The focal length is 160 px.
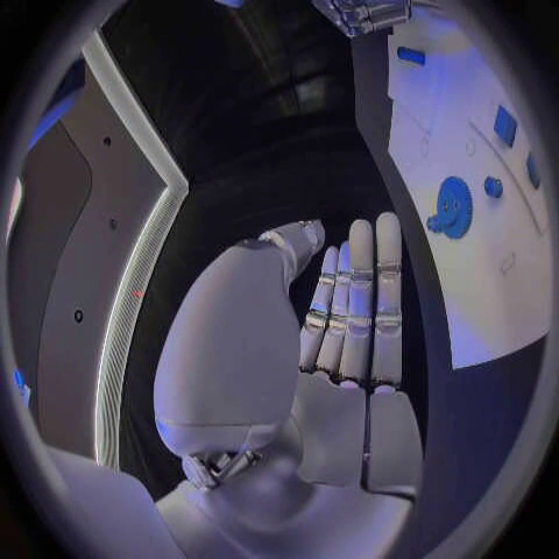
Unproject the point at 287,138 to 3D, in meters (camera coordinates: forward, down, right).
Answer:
(0.948, -0.798, 0.037)

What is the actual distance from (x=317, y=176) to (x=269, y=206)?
0.934 ft

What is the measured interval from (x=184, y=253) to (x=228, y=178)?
0.554m

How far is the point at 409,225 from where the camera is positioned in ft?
0.879

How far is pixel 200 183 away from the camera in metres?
1.279

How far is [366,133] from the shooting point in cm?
41.8

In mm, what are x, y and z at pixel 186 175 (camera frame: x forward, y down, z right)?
(1351, -877, -988)

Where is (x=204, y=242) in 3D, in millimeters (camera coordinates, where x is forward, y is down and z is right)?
(947, -193, -499)

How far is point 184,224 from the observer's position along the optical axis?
1.159m

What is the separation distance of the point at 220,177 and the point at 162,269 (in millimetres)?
776

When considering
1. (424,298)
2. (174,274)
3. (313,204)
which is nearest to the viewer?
(424,298)

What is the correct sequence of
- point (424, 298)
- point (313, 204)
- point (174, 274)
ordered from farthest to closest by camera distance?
point (174, 274), point (313, 204), point (424, 298)

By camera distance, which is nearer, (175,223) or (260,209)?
(260,209)

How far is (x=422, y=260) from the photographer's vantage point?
0.231m

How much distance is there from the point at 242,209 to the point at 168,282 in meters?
0.712

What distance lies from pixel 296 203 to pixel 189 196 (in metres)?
1.161

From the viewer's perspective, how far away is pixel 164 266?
3.603ft

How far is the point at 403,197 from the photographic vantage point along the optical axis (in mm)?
275

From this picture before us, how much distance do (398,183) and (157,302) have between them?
4.766 feet

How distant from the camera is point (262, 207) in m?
0.830

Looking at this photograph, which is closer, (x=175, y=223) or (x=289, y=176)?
(x=289, y=176)

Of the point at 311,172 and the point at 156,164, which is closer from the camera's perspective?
the point at 311,172

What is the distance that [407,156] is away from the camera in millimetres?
218
